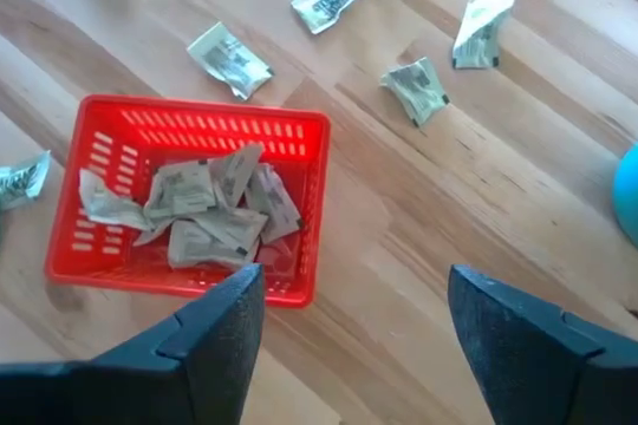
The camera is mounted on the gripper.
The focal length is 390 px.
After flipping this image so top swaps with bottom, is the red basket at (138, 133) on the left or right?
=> left
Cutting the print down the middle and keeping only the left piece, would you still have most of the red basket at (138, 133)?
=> yes
